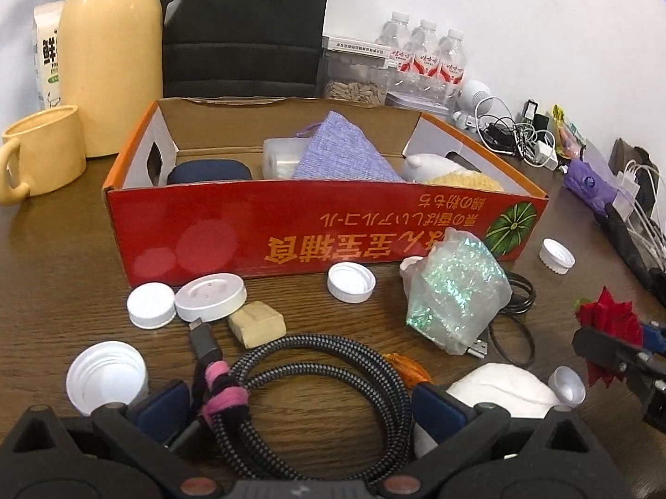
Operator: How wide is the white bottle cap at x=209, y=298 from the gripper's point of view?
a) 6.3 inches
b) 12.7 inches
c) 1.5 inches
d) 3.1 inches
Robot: c) 1.5 inches
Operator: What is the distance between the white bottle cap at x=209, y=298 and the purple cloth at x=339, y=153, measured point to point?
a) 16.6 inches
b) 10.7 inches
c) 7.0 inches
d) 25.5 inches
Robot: c) 7.0 inches
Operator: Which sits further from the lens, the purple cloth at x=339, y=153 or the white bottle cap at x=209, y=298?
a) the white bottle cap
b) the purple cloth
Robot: b) the purple cloth
